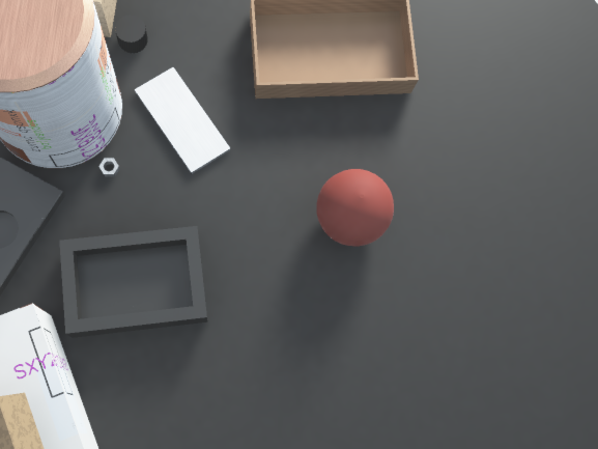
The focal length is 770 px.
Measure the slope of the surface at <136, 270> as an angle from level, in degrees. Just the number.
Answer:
0
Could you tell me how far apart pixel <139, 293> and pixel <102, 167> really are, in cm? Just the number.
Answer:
7.7
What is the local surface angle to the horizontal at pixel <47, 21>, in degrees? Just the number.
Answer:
0
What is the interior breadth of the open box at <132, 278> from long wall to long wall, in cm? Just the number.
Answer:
3.7
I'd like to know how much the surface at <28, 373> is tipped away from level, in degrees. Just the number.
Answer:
0
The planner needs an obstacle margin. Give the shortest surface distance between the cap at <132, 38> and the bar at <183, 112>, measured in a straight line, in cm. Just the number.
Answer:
2.1
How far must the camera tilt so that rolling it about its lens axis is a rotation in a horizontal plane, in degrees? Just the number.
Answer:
16
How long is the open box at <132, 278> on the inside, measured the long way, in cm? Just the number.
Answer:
6.1
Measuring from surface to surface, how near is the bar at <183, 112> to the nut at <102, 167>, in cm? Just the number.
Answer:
3.3
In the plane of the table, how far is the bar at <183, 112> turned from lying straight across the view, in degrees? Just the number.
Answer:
55
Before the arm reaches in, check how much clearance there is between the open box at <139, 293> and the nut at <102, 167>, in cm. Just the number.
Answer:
3.9
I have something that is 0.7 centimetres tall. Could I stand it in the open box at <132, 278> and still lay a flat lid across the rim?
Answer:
Yes
